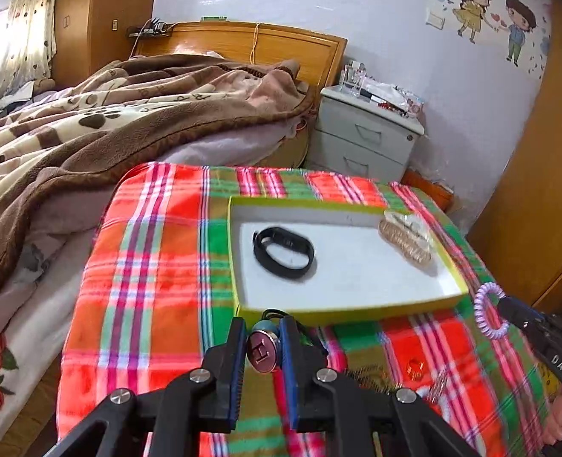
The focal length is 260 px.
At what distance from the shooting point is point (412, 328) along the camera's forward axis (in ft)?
0.776

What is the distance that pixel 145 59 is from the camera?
1.000 m

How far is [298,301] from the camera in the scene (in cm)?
23.4

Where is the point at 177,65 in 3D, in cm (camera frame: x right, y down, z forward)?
(-50.0, -84.6, 107.0)

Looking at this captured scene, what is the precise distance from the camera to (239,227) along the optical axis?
0.297 m

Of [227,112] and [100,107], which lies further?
[100,107]

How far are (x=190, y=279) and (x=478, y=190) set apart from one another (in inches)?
60.54

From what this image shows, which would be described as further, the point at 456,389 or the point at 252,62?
the point at 252,62

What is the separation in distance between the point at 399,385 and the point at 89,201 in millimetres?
483

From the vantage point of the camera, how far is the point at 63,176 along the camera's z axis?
0.289 m

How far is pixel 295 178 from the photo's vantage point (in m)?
0.408

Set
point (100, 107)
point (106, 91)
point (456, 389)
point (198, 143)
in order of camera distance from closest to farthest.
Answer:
point (456, 389) < point (198, 143) < point (100, 107) < point (106, 91)

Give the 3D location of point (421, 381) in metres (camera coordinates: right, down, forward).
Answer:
(0.137, 0.139, 0.191)

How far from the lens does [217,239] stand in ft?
0.901

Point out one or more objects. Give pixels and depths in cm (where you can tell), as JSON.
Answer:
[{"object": "shallow yellow-rimmed box", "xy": [350, 311], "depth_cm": 20.6}, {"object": "brown blanket", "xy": [52, 143], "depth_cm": 47.0}, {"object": "plaid cloth", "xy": [163, 296], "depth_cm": 20.7}, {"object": "purple spiral hair tie", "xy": [491, 310]}, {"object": "black wristband", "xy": [283, 253], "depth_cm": 27.9}]

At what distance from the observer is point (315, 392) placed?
0.222 ft

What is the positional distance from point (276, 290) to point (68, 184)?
13.55 inches

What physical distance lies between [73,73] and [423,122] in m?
2.279
